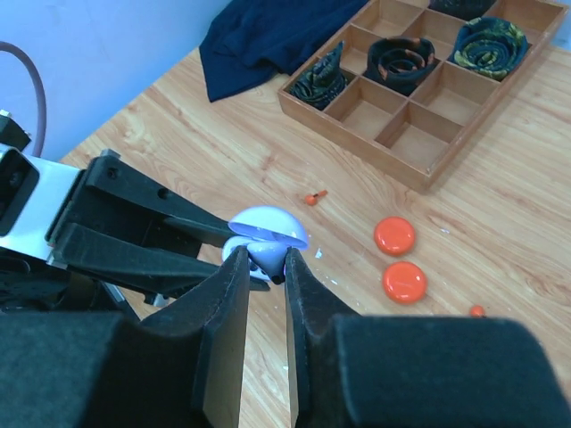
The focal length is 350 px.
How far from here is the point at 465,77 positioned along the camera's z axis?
0.479 metres

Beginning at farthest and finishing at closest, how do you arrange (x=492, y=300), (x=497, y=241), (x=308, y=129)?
1. (x=308, y=129)
2. (x=497, y=241)
3. (x=492, y=300)

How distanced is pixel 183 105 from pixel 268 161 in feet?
0.713

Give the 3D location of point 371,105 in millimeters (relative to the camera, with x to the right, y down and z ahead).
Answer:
(137, -163, 533)

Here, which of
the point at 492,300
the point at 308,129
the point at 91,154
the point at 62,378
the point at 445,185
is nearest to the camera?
the point at 62,378

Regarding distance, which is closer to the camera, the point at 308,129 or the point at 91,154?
the point at 308,129

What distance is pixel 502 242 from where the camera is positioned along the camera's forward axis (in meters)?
0.410

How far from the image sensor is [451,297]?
0.395 meters

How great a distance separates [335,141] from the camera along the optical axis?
1.692 feet

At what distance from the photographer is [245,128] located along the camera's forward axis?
57.0 cm

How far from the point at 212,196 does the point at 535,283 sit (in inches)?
16.77

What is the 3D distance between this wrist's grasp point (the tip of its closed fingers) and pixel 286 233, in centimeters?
4.1

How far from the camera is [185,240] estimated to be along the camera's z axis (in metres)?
0.259

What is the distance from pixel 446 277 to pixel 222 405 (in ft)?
1.267

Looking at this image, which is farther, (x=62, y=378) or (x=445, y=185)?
(x=445, y=185)

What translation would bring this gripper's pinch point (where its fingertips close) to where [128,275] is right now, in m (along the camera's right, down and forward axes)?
(-0.086, 0.018, 0.057)

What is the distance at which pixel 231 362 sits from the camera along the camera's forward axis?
0.309 ft

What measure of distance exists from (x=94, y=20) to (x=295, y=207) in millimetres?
459

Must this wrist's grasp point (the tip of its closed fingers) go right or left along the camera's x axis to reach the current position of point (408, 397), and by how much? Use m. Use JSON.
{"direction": "right", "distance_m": 0.017}

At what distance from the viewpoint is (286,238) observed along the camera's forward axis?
0.191 metres

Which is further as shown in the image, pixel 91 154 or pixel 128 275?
pixel 91 154

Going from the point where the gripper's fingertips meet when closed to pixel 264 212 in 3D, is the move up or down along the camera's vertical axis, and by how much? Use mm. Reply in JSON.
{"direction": "up", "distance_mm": 19}

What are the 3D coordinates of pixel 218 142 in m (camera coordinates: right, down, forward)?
(-0.106, -0.114, 0.570)

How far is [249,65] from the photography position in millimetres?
606

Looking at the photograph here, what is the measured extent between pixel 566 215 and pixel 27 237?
0.529 m

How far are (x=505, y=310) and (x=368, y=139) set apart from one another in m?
0.256

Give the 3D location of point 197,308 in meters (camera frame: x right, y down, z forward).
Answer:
(-0.021, 0.023, 0.084)
